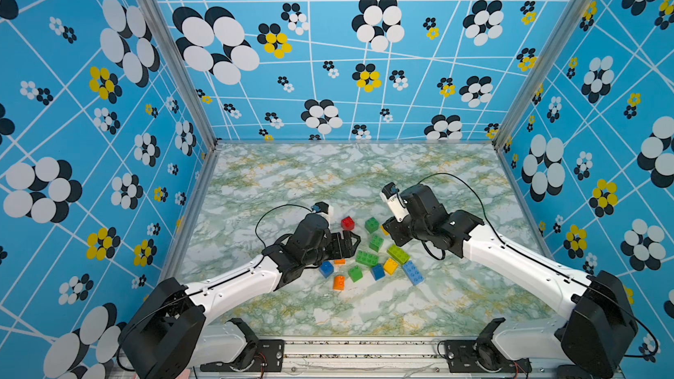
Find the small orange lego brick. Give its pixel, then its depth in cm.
(339, 283), 84.6 cm
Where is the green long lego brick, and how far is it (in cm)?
(364, 258), 90.1 cm
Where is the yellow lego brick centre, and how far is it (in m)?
(390, 266), 0.882 m
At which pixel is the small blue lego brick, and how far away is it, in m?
(378, 272), 0.883 m
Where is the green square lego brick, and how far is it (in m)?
(372, 224), 0.954 m
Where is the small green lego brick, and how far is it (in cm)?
(355, 272), 87.2 cm
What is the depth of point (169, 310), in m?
0.466
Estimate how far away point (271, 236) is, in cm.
96.7
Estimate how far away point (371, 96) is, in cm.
111.7
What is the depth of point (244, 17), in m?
0.897
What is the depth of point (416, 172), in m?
1.125
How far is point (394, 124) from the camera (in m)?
1.210
